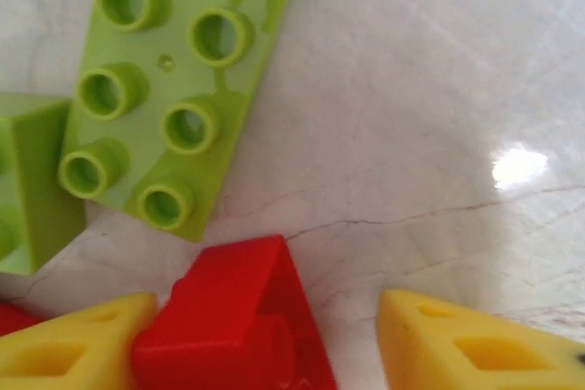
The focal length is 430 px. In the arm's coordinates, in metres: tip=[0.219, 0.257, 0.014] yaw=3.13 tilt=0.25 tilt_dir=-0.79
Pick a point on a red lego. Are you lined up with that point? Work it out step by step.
Red lego: at (234, 345)
Where the gripper would land: (271, 302)
Error right in the image ≈ 0.001 m
Error up in the image ≈ 0.016 m, ignoring height (the point only appears below the landing spot because of the viewpoint)
Image right, in the arm's axes = (cos(yaw), sin(yaw)) = (cos(3.13), sin(3.13)) = (-1.000, 0.012)
Image up, in the arm's axes = (-sin(yaw), cos(yaw)) = (-0.012, -1.000)
Move = error right × image right + error up × image up = 0.001 × (-1.000, 0.012) + 0.016 × (-0.012, -1.000) = (-0.001, -0.016) m
Target = tip + move = (0.219, 0.257) + (-0.001, -0.016) = (0.218, 0.241) m
Length of the move = √((-0.001)² + (-0.016)²) = 0.016 m
Lined up (within 0.02 m)? 0.016 < 0.02, so yes
